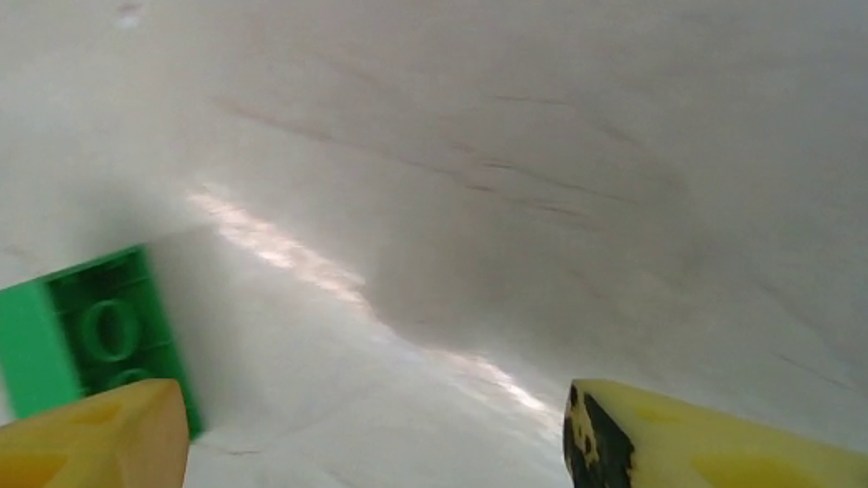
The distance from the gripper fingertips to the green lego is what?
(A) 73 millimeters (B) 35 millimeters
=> (A)
